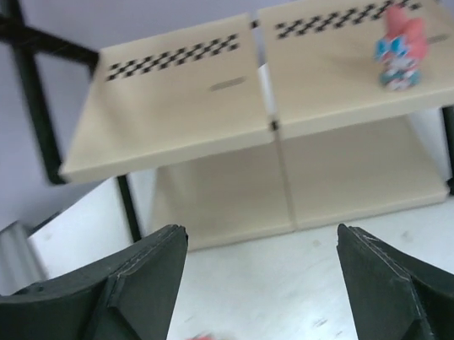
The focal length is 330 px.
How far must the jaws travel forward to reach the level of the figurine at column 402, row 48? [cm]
20
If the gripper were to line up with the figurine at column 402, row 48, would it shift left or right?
right
